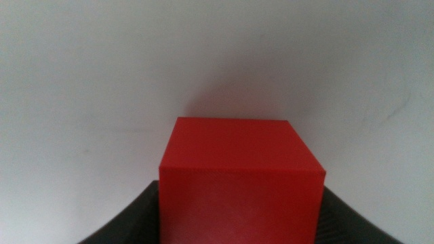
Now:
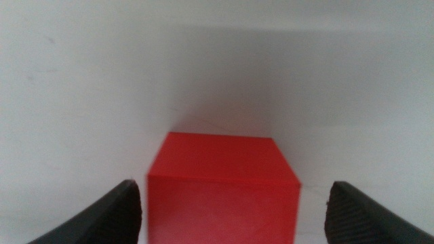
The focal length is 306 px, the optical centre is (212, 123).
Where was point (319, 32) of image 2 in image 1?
out of view
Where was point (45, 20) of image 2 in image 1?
out of view
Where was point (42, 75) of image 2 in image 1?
out of view
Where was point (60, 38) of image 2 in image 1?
out of view
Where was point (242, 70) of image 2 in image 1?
out of view
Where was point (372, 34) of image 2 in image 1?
out of view
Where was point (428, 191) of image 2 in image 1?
out of view
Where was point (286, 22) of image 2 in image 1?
out of view
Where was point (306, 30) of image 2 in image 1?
out of view
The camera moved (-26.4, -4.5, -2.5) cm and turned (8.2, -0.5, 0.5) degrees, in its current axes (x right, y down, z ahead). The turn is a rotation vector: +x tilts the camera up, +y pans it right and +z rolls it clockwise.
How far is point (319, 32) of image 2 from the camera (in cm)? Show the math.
In image 1: out of view, so can't triangulate
Estimated depth ≈ 13.6 cm
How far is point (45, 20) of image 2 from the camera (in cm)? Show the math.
In image 1: out of view, so can't triangulate
Estimated depth ≈ 13.1 cm
